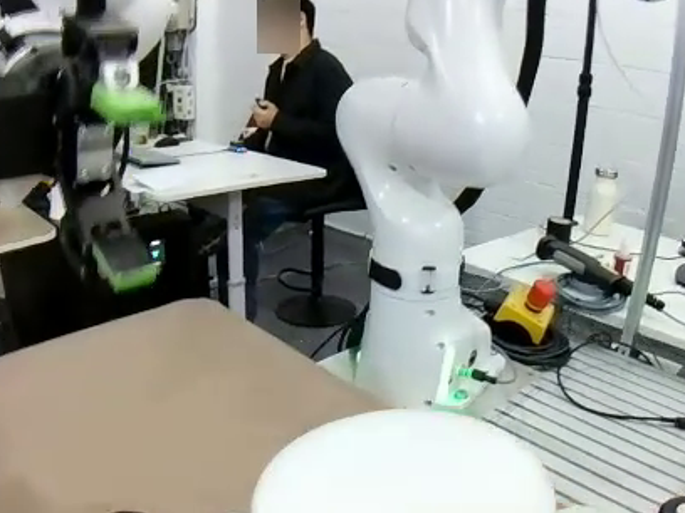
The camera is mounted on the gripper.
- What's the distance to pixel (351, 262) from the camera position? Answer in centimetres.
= 341.4
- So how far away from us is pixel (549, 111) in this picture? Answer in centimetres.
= 267.1
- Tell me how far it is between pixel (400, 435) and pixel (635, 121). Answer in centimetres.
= 267.4
